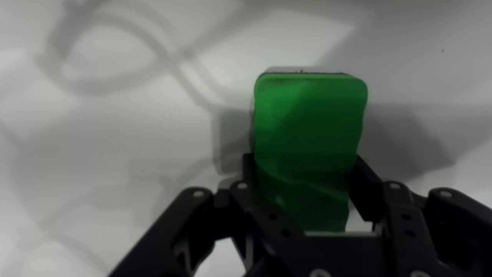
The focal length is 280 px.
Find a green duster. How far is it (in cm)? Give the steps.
Location: (309, 127)
Endpoints: (251, 146), (356, 154)
Apparent span = √((356 - 251)² + (154 - 146)²) = 105 px
Physical span ≈ 5.4 cm
Depth = focal length · physical span / apparent span = 280 · 5.4 / 105 = 14.4 cm
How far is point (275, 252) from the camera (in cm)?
8.0
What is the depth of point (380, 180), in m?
0.131
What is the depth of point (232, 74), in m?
0.150
